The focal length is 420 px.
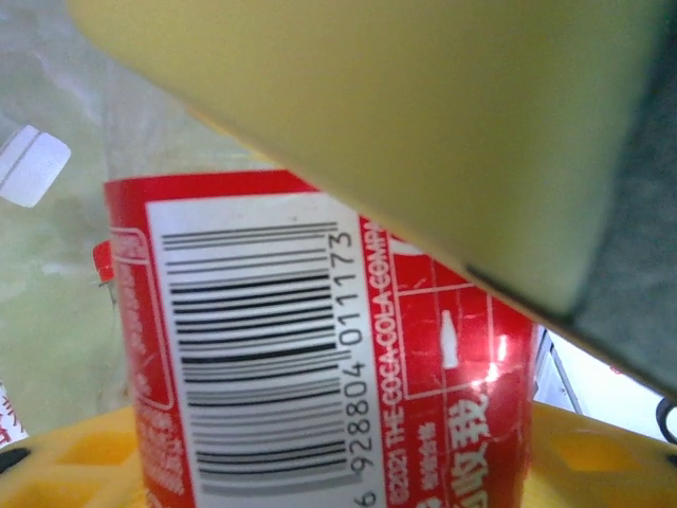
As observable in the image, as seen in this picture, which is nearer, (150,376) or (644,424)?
(150,376)

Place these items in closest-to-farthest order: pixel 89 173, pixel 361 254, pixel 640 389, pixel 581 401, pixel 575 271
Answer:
pixel 575 271 < pixel 361 254 < pixel 89 173 < pixel 640 389 < pixel 581 401

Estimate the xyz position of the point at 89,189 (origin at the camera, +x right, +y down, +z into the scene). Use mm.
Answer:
(-132, -34, 219)

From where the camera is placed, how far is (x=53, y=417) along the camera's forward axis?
18.7 centimetres

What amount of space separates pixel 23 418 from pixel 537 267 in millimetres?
223

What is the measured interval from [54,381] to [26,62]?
16.0 centimetres

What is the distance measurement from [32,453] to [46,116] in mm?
204

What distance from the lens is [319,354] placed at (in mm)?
54

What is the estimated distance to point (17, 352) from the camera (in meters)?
0.18

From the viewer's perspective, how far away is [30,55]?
212 millimetres

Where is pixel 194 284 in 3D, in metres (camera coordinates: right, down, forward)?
(-0.018, 0.004, 0.052)

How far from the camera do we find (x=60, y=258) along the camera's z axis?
203 millimetres

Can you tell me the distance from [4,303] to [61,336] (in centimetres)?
2.7

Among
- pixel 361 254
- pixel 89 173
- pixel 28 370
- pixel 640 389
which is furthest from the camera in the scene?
pixel 640 389

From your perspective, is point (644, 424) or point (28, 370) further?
point (644, 424)

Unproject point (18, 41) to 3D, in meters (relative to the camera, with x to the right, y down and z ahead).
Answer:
(-0.163, -0.108, 0.210)

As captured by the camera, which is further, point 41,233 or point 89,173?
point 89,173

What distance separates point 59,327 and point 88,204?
0.211 feet

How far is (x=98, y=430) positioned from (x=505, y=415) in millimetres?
69

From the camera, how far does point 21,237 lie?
0.19 m

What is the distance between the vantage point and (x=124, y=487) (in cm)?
6.0

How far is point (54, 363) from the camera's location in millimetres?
192

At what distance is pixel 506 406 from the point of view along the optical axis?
62 millimetres
